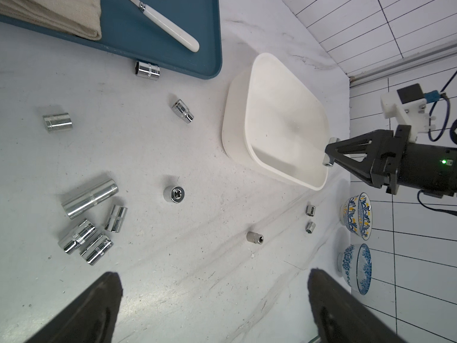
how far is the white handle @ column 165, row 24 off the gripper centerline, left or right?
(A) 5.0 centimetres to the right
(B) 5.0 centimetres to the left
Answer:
(B)
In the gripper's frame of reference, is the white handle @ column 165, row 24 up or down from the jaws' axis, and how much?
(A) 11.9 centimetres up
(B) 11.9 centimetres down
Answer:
(A)
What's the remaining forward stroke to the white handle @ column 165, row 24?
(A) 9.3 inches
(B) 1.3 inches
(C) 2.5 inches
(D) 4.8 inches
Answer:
(A)
